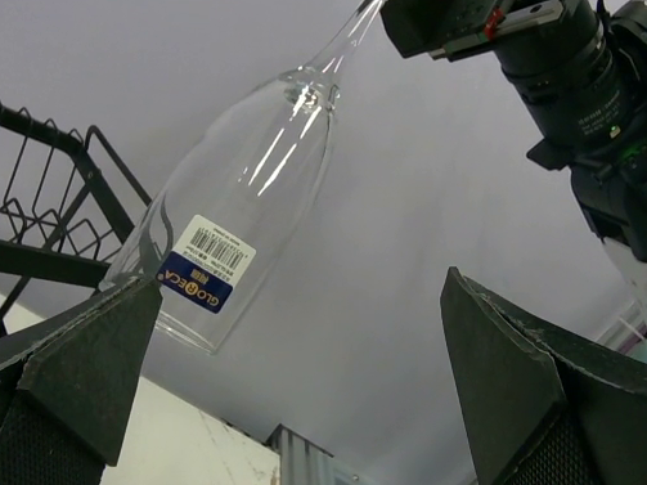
Pixel (14, 449) is at a depth of 84 millimetres.
Pixel (594, 359) sits 83 millimetres from the camera.
The Euclidean distance from pixel (481, 381) to pixel (245, 129) measures 120 millimetres.
Pixel (355, 236) appears at a camera distance of 658 millimetres.
In this image, the depth of pixel (481, 381) is roughly 116 millimetres.
In this image, the depth of pixel (245, 129) is roughly 185 millimetres.
From the viewpoint of this photo, pixel (492, 338) is 109 millimetres away.
From the lens, pixel (207, 233) is about 175 millimetres away.
